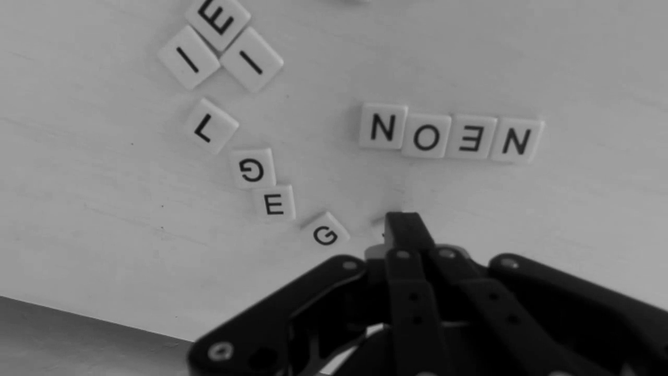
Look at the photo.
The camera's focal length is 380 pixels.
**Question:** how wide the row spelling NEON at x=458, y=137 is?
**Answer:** 1.8 cm

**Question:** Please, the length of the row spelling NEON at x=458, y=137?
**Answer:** 7.6 cm

